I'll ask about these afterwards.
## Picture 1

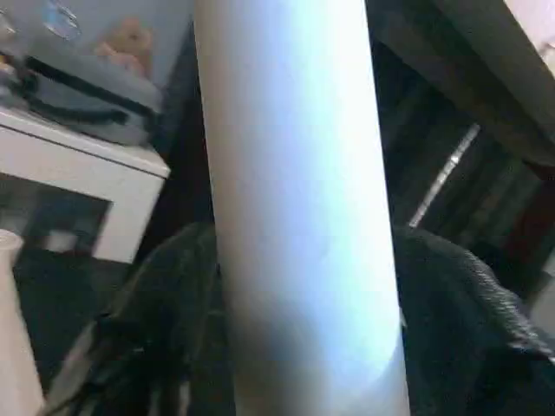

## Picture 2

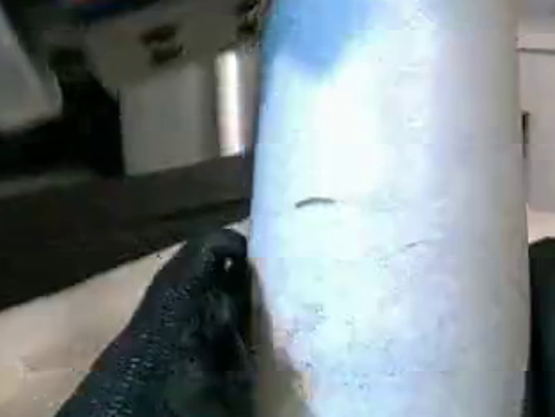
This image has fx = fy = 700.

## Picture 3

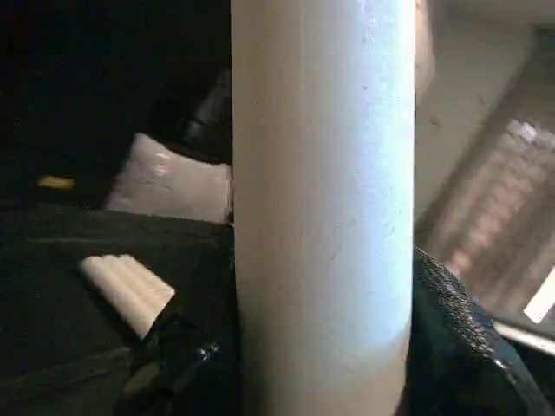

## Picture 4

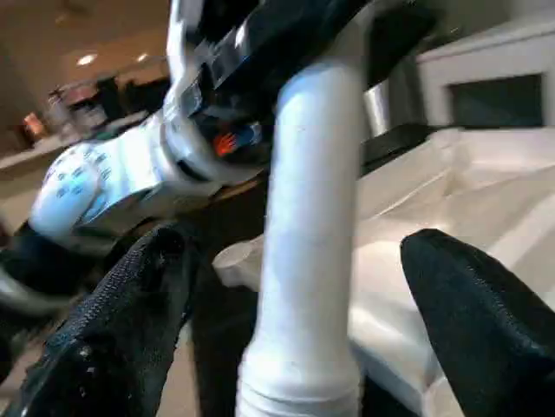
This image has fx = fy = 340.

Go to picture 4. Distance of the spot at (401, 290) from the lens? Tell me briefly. About 299mm.
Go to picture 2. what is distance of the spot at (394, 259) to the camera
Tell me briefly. 85mm or so.
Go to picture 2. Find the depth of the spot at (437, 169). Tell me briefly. Depth: 89mm.
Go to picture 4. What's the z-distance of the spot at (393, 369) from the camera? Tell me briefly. 226mm.
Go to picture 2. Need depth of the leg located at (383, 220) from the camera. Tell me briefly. 87mm from the camera.
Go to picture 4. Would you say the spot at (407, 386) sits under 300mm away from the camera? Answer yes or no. Yes.
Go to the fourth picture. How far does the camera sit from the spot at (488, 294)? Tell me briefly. Looks like 63mm.
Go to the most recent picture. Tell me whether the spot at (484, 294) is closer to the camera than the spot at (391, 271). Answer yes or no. Yes.
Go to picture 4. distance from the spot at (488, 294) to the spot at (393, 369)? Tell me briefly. Around 190mm, point to point.
